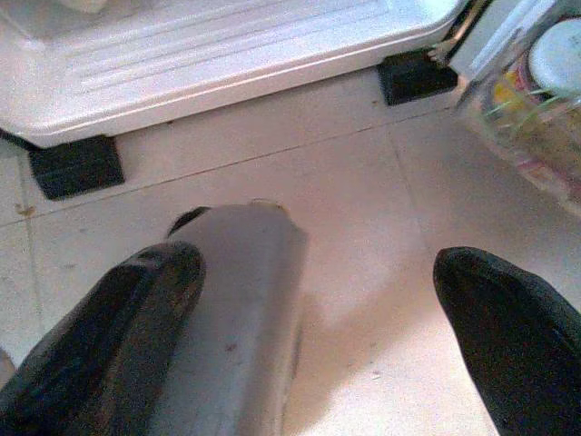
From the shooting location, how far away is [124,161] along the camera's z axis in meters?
0.501

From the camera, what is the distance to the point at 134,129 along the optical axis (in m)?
0.494

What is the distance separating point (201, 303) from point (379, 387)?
1.464 feet

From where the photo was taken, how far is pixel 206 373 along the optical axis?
0.091 metres

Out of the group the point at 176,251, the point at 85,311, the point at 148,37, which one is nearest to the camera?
the point at 85,311

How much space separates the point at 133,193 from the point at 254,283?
1.422 feet

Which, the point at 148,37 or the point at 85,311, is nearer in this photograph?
the point at 85,311

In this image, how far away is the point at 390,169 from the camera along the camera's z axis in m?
0.503

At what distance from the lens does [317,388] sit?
19.02 inches

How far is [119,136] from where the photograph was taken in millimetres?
499

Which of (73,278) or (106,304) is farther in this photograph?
(73,278)

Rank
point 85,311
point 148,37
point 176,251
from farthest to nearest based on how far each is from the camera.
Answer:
point 148,37 > point 176,251 > point 85,311

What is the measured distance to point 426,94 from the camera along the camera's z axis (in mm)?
491

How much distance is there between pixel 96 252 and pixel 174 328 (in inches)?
19.04

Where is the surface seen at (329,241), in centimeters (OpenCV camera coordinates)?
(5.2, 3.7, 50.3)

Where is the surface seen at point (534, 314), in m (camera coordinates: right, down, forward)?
(0.044, 0.018, 0.065)

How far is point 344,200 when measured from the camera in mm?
505

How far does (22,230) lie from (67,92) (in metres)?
0.205

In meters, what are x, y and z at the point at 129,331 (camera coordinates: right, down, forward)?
(-0.028, 0.020, 0.063)

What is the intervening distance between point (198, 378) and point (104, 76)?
48.1 centimetres

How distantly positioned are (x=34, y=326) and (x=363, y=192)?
0.487 meters

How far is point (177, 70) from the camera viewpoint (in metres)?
0.472
